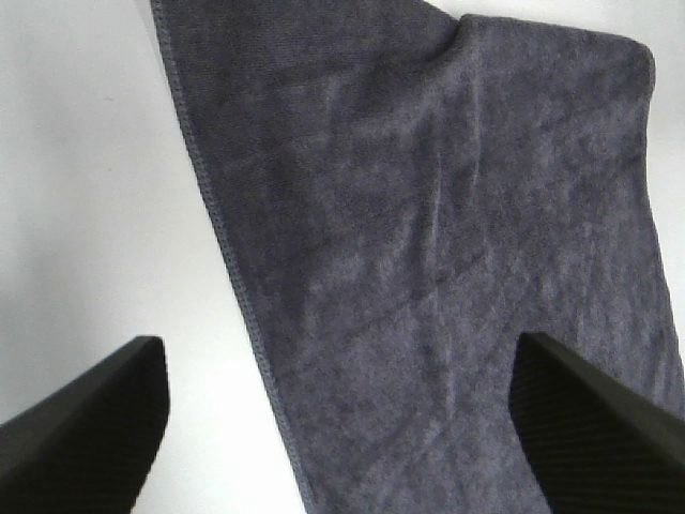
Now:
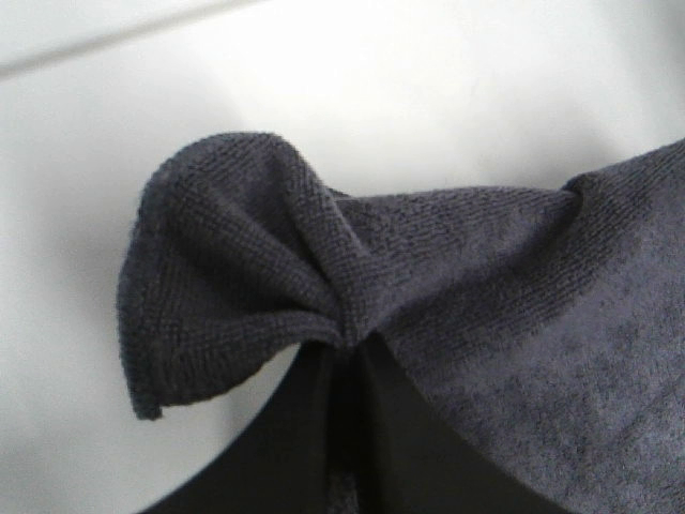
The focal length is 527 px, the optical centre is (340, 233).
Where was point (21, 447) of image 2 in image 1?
out of view
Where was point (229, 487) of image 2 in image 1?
on the gripper
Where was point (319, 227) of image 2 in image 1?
out of view
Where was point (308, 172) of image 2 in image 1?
out of view
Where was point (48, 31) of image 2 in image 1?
out of view
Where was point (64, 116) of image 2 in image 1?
out of view
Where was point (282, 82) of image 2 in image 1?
out of view
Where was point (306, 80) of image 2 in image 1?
out of view
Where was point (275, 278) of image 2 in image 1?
out of view
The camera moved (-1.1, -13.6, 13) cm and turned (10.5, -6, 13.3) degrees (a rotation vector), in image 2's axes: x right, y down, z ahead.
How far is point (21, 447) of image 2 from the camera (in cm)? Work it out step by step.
In image 1: out of view, so can't triangulate
Depth by eye ~ 14.6 cm
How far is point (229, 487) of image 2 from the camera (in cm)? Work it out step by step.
In image 1: it moves with the camera, so can't triangulate
Depth by eye ~ 6.3 cm
